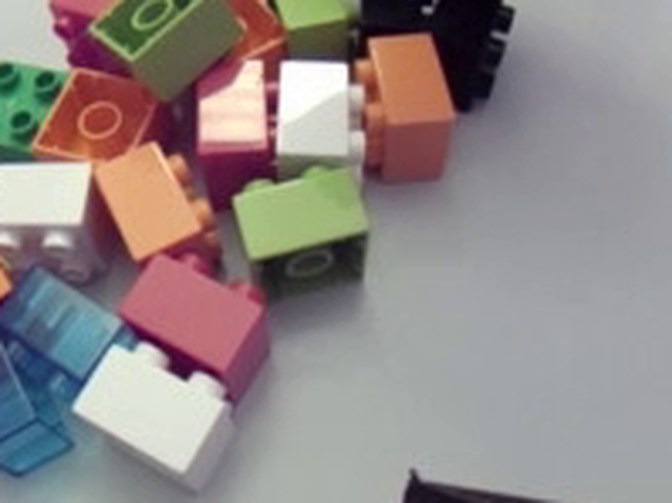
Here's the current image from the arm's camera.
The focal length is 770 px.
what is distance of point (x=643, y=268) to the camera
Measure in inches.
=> ~8.8in
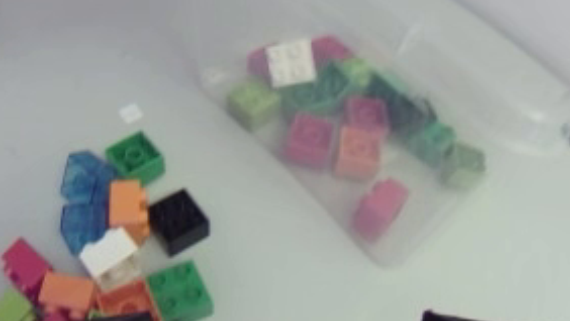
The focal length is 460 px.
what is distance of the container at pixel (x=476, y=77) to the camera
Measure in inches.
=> ~6.2in
